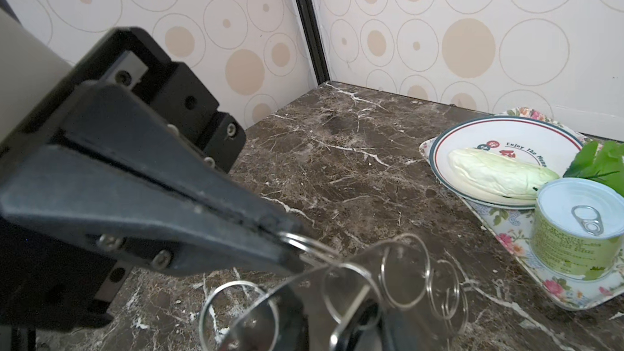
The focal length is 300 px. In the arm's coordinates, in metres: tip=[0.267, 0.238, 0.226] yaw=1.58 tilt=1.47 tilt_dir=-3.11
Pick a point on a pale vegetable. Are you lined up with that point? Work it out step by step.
Pale vegetable: at (493, 173)
Going straight down, the gripper lands: below the image
Error right in the image ≈ 0.158 m
Error up in the image ≈ 0.250 m
Image right, in the arm's axes = (cos(yaw), sin(yaw)) = (cos(1.58), sin(1.58)) = (-0.009, 1.000)
Image up, in the arm's axes = (-sin(yaw), cos(yaw)) = (-1.000, -0.009)
Move = error right × image right + error up × image up = 0.158 × (-0.009, 1.000) + 0.250 × (-1.000, -0.009) = (-0.251, 0.156) m
Goal = tip + move = (0.267, 0.238) + (-0.251, 0.156) = (0.016, 0.394) m
Distance to move = √((-0.251)² + 0.156²) = 0.296 m
Lined up (within 0.02 m)? 0.296 ≥ 0.02, so no
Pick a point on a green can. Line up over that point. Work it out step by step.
Green can: at (583, 216)
Going straight down, the gripper lands: below the image
Error right in the image ≈ 0.200 m
Error up in the image ≈ 0.155 m
Image right, in the arm's axes = (cos(yaw), sin(yaw)) = (cos(1.58), sin(1.58)) = (-0.009, 1.000)
Image up, in the arm's axes = (-sin(yaw), cos(yaw)) = (-1.000, -0.009)
Move = error right × image right + error up × image up = 0.200 × (-0.009, 1.000) + 0.155 × (-1.000, -0.009) = (-0.157, 0.199) m
Goal = tip + move = (0.267, 0.238) + (-0.157, 0.199) = (0.110, 0.437) m
Distance to move = √((-0.157)² + 0.199²) = 0.253 m
Lined up already (within 0.02 m)? 0.253 ≥ 0.02, so no
